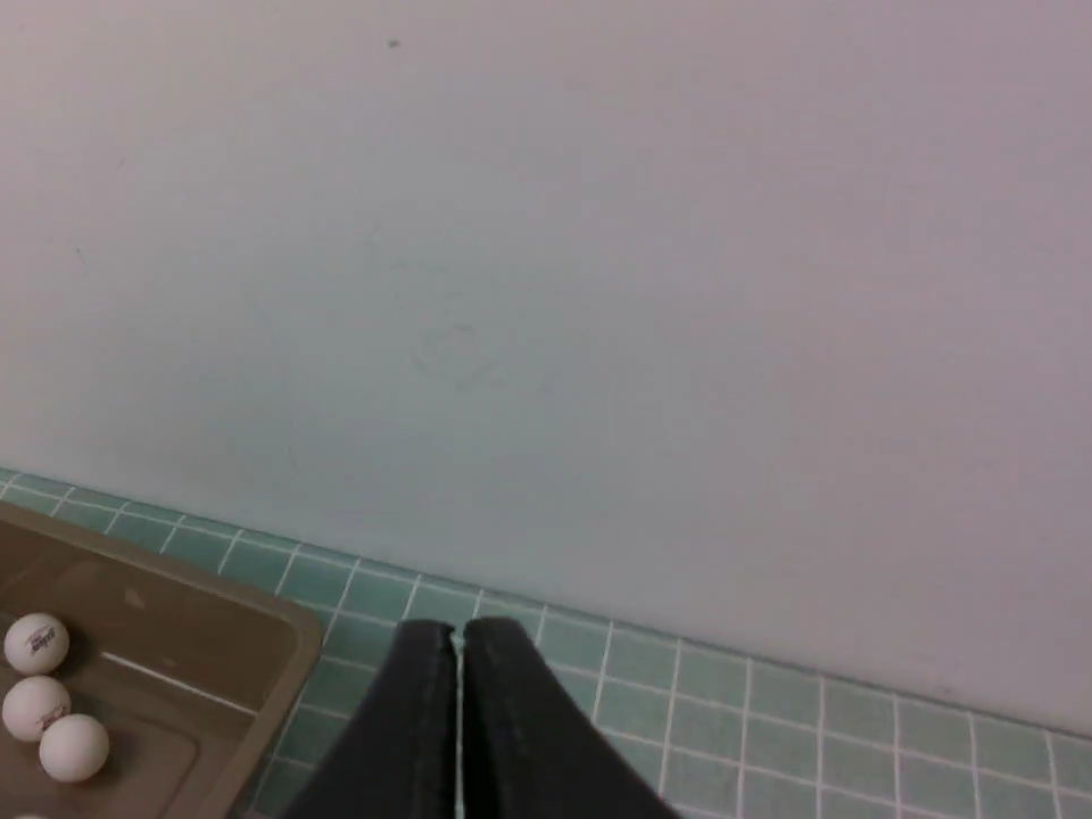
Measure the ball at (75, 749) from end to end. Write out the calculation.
Real span ~ 3.8 cm
Edges: (51, 725), (96, 770)
Apparent span = sqrt((96 - 51)**2 + (770 - 725)**2) = 64 px
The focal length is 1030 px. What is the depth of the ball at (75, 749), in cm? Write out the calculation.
Depth = focal length * real span / apparent span = 1030 * 3.8 / 64 = 61.2 cm
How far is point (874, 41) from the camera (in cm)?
38.5
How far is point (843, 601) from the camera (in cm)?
63.7
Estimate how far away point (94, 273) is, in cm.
60.8
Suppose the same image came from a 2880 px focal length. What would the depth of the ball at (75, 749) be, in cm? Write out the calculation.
Depth = focal length * real span / apparent span = 2880 * 3.8 / 64 = 171.0 cm
